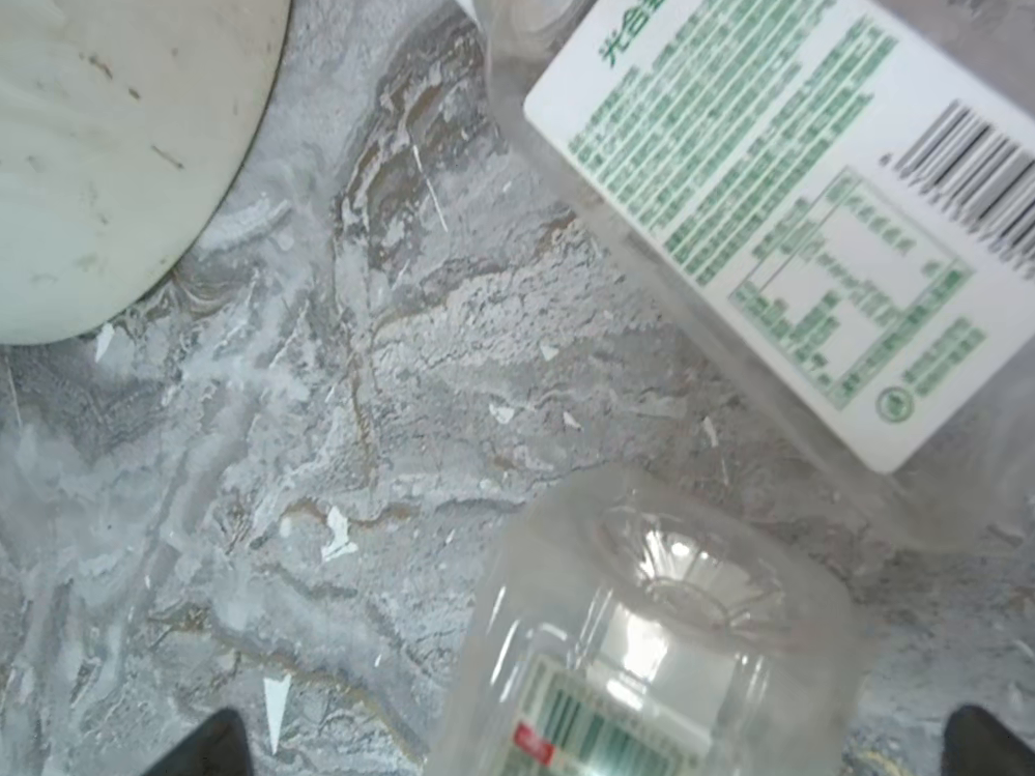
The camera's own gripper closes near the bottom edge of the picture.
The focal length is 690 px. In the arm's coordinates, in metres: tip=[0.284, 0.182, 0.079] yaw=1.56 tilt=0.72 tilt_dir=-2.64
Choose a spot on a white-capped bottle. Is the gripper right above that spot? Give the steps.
White-capped bottle: at (936, 261)
Going straight down, the gripper lands at: (584, 747)
Error right in the image ≈ 0.048 m
Error up in the image ≈ 0.065 m
Image right, in the arm's axes = (cos(yaw), sin(yaw)) = (cos(1.56), sin(1.56)) = (0.011, 1.000)
Image up, in the arm's axes = (-sin(yaw), cos(yaw)) = (-1.000, 0.011)
Move = error right · image right + error up · image up = 0.048 · (0.011, 1.000) + 0.065 · (-1.000, 0.011) = (-0.064, 0.049) m
Target = tip + move = (0.284, 0.182) + (-0.064, 0.049) = (0.220, 0.231) m
Distance to move = √((-0.064)² + 0.049²) = 0.081 m
Lined up (within 0.02 m)? 0.081 ≥ 0.02, so no
